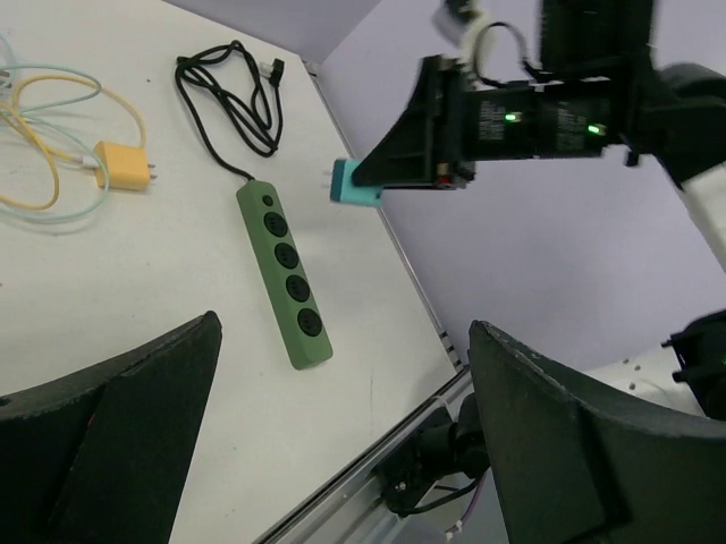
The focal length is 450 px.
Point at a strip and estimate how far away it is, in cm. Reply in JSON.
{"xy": [286, 277], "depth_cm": 54.4}
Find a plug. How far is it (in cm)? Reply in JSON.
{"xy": [357, 187], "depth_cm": 41.4}
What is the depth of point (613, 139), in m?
0.319
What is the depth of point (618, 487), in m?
0.062
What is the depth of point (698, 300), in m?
0.653
